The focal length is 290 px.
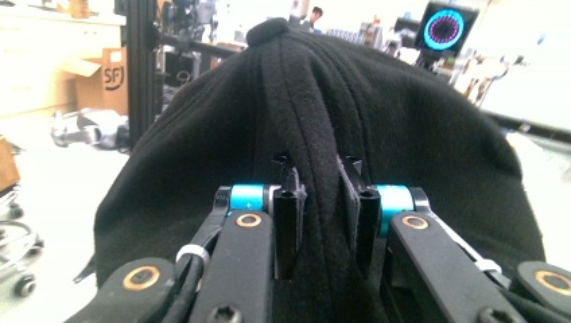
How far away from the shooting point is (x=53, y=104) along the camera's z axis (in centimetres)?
251.8

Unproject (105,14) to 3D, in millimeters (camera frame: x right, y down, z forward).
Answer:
(-1884, -1544, 3032)

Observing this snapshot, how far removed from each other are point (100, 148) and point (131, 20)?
1401 millimetres

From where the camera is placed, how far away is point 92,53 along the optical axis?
8.464 feet

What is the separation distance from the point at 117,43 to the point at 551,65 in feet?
17.575

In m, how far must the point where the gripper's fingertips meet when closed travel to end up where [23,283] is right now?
1.486

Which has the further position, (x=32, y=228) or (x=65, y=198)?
(x=65, y=198)

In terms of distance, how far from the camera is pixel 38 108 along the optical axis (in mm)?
2415

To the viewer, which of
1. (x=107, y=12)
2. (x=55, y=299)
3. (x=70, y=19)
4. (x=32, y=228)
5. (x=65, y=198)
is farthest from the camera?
(x=107, y=12)

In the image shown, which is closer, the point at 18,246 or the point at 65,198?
the point at 18,246

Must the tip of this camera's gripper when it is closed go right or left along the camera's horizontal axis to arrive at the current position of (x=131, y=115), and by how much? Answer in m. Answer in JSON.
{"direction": "left", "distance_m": 0.670}

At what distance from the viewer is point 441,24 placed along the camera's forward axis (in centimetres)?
80.3

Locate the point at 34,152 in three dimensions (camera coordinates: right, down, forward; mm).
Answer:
(-1727, -60, 1991)

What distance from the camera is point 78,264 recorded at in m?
1.284

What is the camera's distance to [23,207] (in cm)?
152.9

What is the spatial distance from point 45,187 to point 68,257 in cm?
65.7

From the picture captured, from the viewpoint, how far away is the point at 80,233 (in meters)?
1.452

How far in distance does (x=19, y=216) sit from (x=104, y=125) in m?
0.831

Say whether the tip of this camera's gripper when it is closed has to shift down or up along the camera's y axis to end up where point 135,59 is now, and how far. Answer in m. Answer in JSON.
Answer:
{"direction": "up", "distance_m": 0.406}

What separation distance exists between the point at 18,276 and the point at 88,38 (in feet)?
7.525

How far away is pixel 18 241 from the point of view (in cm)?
123.1

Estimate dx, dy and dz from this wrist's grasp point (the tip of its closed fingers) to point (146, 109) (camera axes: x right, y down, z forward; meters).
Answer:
(-0.602, -0.228, 1.122)

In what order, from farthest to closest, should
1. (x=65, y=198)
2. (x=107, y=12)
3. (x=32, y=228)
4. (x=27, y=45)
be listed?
(x=107, y=12) > (x=27, y=45) > (x=65, y=198) > (x=32, y=228)

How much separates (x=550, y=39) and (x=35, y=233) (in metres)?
5.646

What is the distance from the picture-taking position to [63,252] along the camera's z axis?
1327 millimetres

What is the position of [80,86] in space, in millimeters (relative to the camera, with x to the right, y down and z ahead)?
(-1810, -659, 2552)
